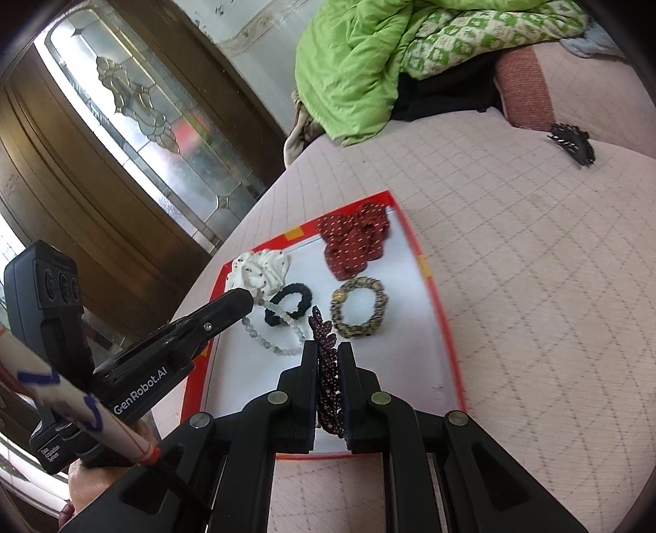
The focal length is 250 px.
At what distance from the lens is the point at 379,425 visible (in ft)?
0.22

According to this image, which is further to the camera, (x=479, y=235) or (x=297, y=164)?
(x=297, y=164)

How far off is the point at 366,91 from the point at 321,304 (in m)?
0.45

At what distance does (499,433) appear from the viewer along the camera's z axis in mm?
112

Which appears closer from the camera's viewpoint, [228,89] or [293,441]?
[293,441]

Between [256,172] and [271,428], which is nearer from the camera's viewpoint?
[271,428]

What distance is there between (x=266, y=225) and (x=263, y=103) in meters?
0.74

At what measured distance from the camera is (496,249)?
195mm

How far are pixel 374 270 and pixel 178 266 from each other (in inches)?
29.38

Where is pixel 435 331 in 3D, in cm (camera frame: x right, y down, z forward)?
(8.5, 3.6, 17.7)

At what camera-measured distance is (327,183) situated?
17.17 inches

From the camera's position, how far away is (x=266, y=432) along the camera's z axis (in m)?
0.06

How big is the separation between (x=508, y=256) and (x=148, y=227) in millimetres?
886

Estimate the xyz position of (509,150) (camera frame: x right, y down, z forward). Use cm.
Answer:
(27.8, -19.8, 26.1)

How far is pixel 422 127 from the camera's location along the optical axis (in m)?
0.39

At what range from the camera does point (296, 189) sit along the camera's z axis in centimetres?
49.1

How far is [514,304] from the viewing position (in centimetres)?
15.9
